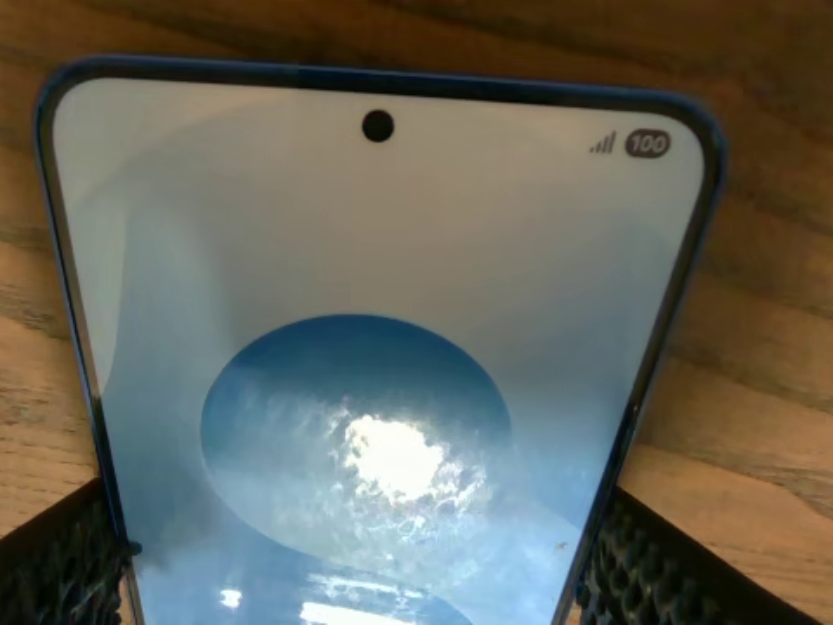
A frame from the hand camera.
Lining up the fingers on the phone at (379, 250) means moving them 0 in to the right and 2 in up.
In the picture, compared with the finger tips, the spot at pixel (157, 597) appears lower.
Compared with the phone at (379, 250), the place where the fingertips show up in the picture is lower.
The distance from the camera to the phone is 3 in.
